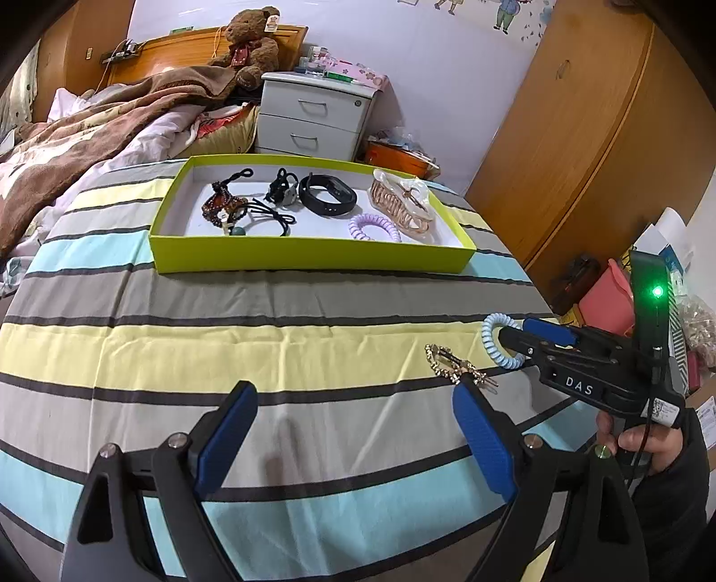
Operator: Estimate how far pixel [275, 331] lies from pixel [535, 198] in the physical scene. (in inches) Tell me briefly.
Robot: The segment joining pixel [535, 198] and pixel [275, 331] has a length of 34.9 inches.
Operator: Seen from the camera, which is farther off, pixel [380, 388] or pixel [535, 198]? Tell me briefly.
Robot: In this photo, of pixel [380, 388] and pixel [535, 198], the more distant one is pixel [535, 198].
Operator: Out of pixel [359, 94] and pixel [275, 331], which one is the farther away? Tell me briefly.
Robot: Of the two, pixel [359, 94] and pixel [275, 331], the farther is pixel [359, 94].
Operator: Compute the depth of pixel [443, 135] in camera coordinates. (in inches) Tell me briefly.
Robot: From where the picture was taken, pixel [443, 135] is about 45.3 inches away.
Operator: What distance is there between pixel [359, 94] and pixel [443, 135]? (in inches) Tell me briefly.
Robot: Taking depth into account, pixel [359, 94] and pixel [443, 135] are 25.3 inches apart.
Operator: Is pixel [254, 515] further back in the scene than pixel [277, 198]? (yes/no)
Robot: no
